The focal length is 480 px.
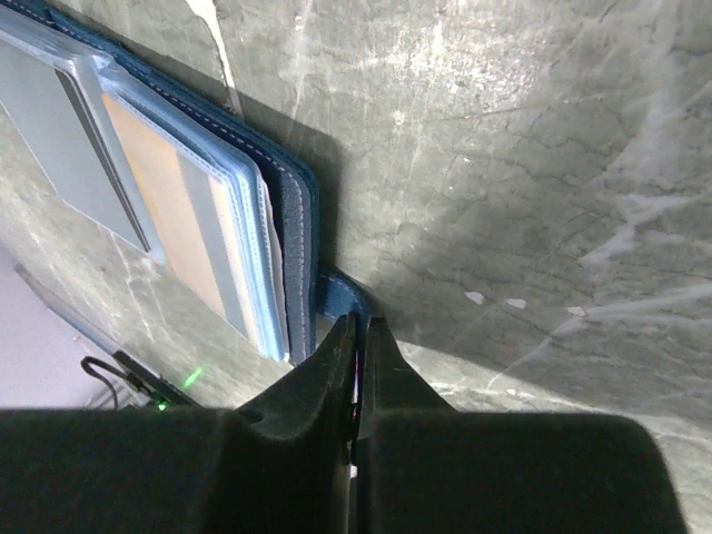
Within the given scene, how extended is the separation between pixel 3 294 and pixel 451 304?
27.40 inches

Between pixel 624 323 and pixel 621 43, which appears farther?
pixel 624 323

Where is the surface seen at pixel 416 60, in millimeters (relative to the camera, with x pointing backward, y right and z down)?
(-82, 10, -35)

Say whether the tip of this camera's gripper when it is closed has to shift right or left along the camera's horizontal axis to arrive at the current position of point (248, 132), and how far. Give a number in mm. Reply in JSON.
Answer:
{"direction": "left", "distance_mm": 29}

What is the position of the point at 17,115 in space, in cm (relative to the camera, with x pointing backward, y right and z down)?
(-18.7, -12.7, -5.7)

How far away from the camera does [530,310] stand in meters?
0.106

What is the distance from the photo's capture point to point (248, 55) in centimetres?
10.7

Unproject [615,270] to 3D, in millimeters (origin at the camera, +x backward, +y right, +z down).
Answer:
(-85, 47, 1)

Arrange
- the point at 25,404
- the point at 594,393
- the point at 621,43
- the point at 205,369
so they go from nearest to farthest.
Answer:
the point at 621,43 → the point at 594,393 → the point at 205,369 → the point at 25,404

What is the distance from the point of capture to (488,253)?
102mm

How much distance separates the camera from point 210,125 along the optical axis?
12.2cm

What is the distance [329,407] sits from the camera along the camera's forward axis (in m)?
0.081

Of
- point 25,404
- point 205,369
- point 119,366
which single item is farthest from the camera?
point 25,404

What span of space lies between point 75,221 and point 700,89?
0.323 m

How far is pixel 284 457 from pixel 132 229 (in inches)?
6.85

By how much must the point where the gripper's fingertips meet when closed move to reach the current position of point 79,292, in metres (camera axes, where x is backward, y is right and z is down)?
(-0.323, -0.266, 0.006)

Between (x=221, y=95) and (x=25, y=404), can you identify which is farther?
(x=25, y=404)

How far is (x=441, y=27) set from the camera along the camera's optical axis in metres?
0.075

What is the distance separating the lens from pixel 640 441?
0.103 ft

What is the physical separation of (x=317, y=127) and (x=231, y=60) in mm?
26

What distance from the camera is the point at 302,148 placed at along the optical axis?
0.385ft

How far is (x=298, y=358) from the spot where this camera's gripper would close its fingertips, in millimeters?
38

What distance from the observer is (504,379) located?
0.130m

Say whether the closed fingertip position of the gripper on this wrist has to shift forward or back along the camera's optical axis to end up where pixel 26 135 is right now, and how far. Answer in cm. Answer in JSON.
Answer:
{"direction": "forward", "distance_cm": 4.9}

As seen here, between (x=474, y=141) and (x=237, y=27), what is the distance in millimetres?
58

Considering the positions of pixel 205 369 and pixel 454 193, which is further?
pixel 205 369

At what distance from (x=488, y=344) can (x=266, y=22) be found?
0.090 m
